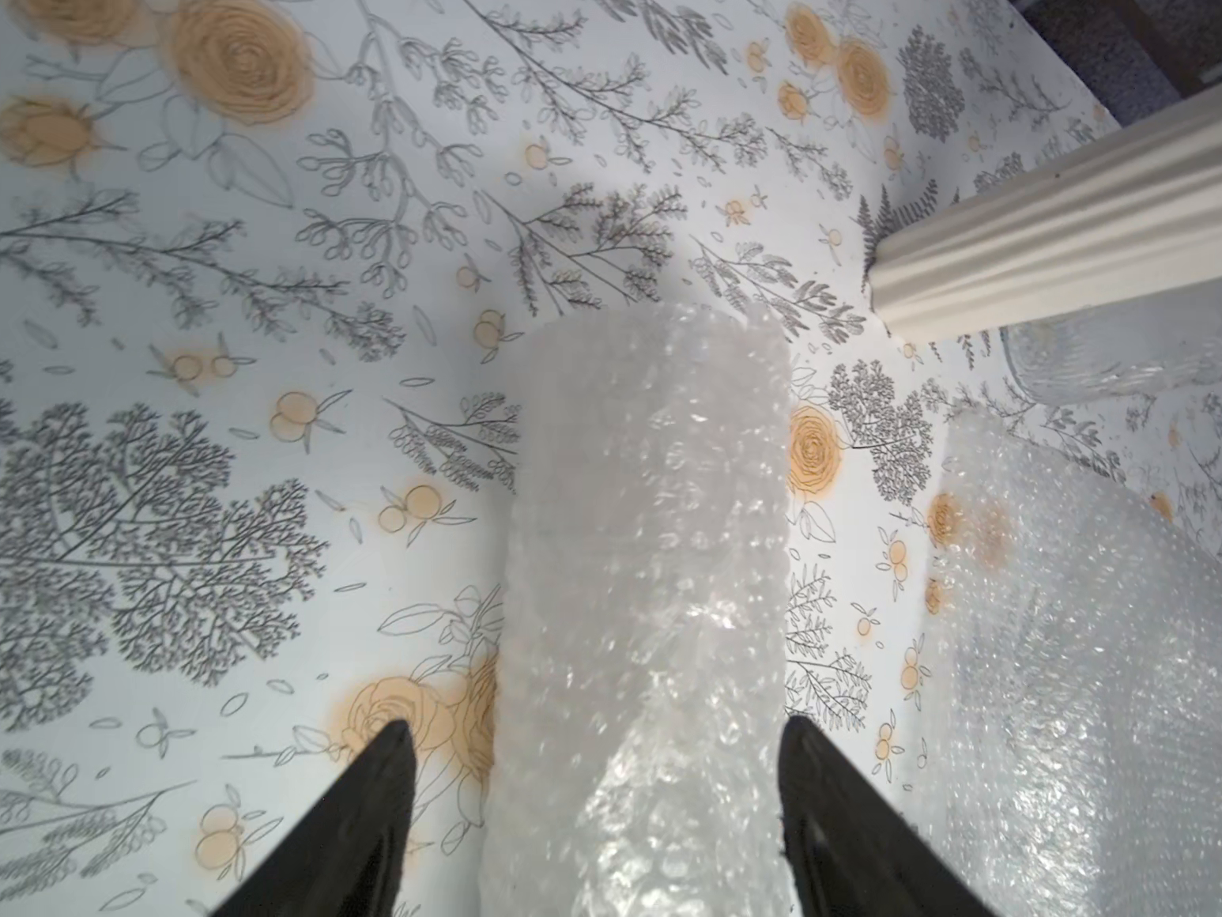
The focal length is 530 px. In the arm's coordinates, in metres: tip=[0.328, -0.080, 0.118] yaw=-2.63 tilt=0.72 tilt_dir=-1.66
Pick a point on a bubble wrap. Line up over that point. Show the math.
Bubble wrap: pixel (632, 796)
Spot straight below the gripper: (462, 625)
Offset right in the image ≈ 0.026 m
Offset up in the image ≈ -0.026 m
Image right, in the arm's axes = (cos(yaw), sin(yaw)) = (cos(-2.63), sin(-2.63)) = (-0.872, -0.490)
Image up, in the arm's axes = (-sin(yaw), cos(yaw)) = (0.490, -0.872)
Move = offset right × image right + offset up × image up = 0.026 × (-0.872, -0.490) + (-0.026) × (0.490, -0.872) = (-0.035, 0.010) m
Goal = tip + move = (0.328, -0.080) + (-0.035, 0.010) = (0.293, -0.070) m
Length of the move = √((-0.035)² + 0.010²) = 0.036 m
Lined up before the move (within 0.02 m)? 0.036 ≥ 0.02, so no
